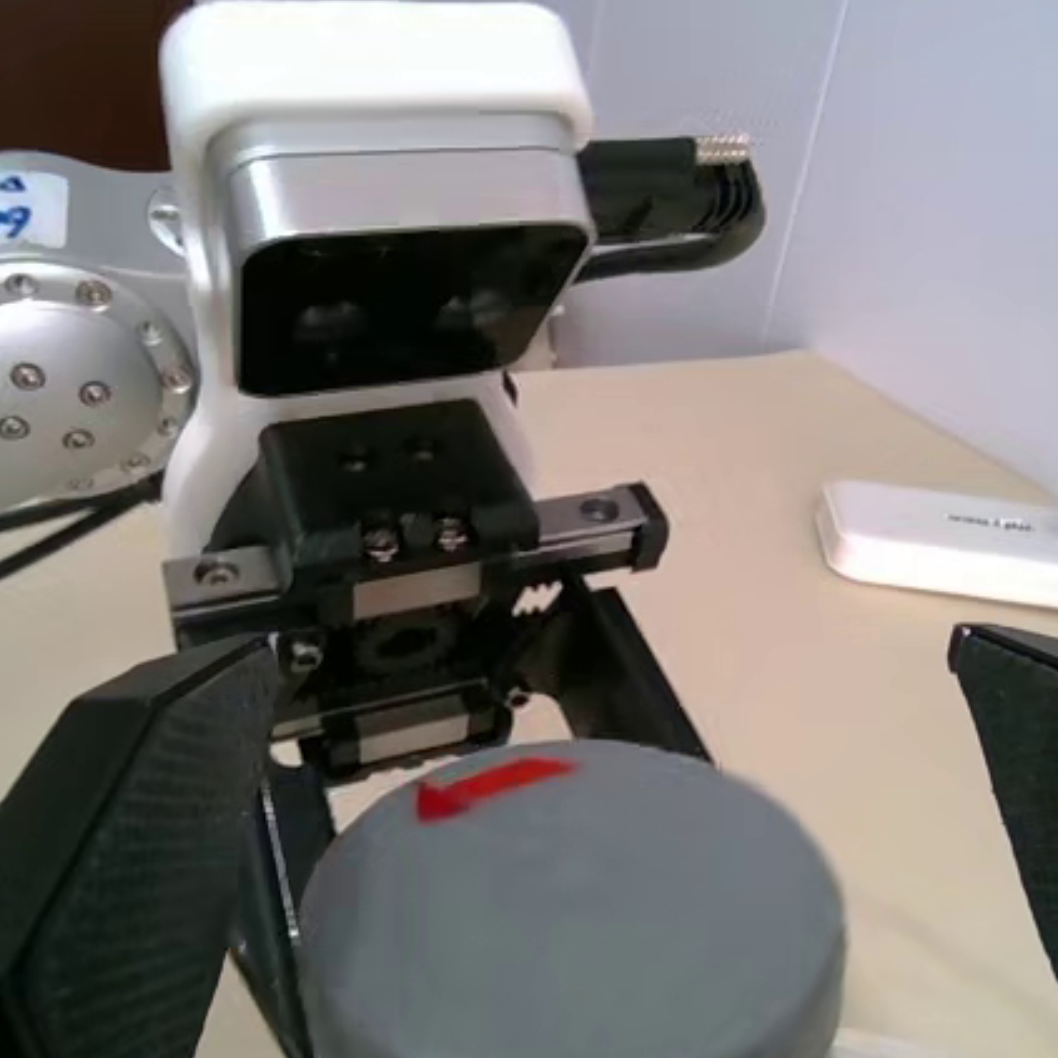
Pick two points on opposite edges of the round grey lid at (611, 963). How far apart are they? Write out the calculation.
Actual span ≈ 4.7 cm
Edges: (302, 963), (843, 963)
Span in pixels = 843 − 302 = 541 px
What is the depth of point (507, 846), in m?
0.089
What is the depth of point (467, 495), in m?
0.146
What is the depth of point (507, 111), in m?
0.111
